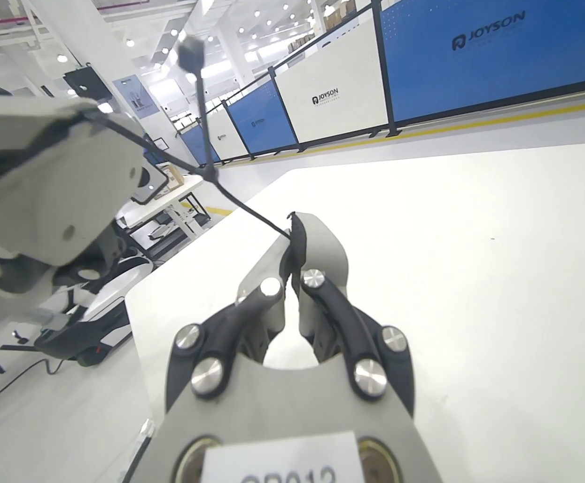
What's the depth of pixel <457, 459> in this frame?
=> 136 mm
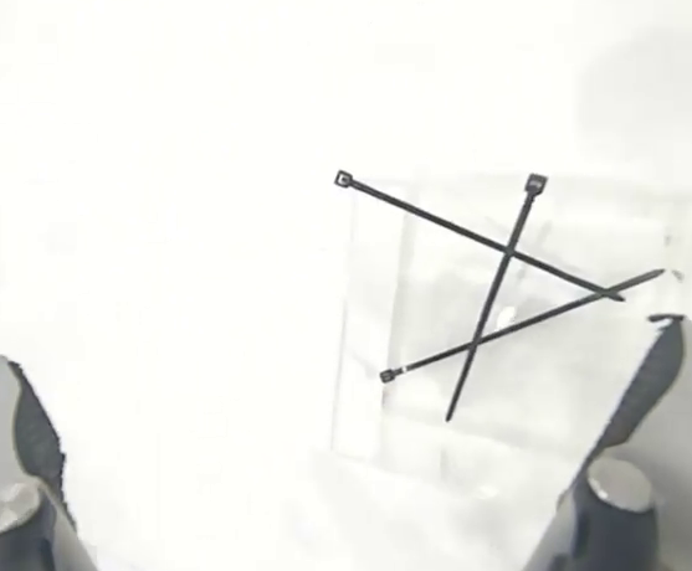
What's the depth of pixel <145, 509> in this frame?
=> 286 mm
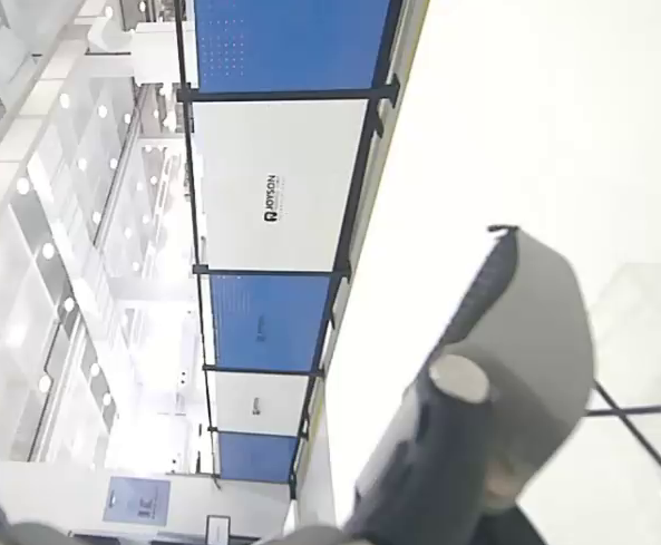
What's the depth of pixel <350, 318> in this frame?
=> 774 mm
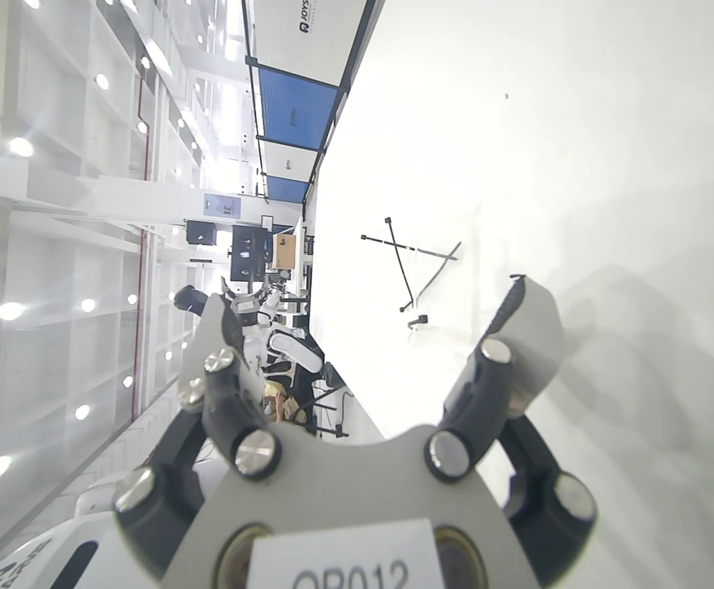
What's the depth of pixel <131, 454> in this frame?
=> 5238 mm
